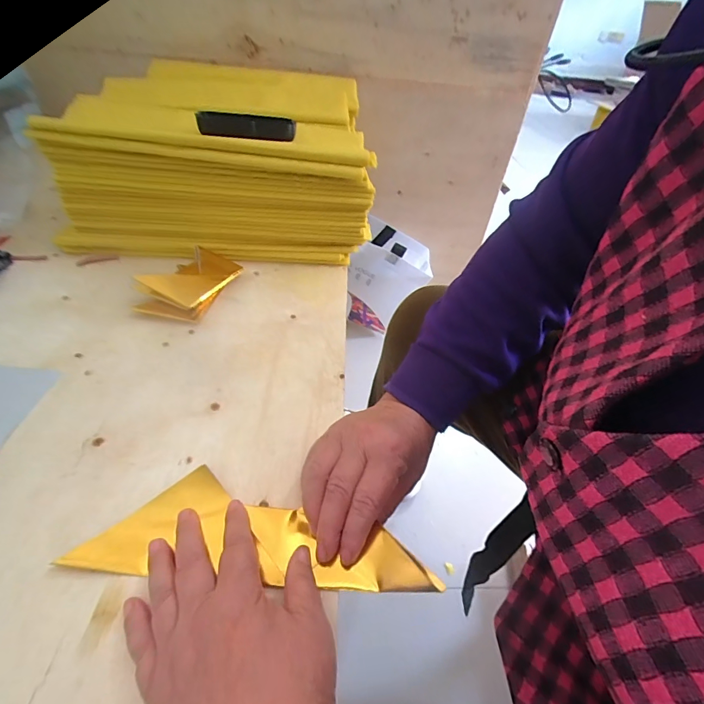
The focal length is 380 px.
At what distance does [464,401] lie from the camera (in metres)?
0.32

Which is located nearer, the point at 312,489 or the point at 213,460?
the point at 312,489

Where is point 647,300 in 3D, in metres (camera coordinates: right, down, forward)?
(0.138, -0.024, 0.180)

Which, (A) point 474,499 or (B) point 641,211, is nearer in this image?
(B) point 641,211

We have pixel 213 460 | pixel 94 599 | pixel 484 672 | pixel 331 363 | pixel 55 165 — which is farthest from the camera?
pixel 484 672

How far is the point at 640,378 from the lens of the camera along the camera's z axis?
0.508 feet

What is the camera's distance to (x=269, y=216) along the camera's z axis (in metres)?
0.48

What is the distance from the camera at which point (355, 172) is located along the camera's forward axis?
0.46 meters

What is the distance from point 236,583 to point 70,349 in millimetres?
302

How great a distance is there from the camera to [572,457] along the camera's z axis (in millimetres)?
172

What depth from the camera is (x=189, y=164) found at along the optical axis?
44.2cm

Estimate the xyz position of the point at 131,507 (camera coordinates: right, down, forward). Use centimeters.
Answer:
(-16.0, 11.2, 27.9)

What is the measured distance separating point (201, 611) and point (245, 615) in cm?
2.7

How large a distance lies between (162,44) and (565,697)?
42.38 inches

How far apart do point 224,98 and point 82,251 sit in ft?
1.16

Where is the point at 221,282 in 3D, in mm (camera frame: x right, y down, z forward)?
(-149, -79, 441)

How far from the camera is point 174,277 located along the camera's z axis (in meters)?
0.42

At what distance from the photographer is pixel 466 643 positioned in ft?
1.92

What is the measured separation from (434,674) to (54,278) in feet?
2.42

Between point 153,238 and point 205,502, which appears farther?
point 153,238

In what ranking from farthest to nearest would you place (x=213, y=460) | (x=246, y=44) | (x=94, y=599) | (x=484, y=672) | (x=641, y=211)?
(x=246, y=44) > (x=484, y=672) > (x=213, y=460) > (x=94, y=599) > (x=641, y=211)

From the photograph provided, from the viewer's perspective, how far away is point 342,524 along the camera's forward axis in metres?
0.25

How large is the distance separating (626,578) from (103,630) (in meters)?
0.28
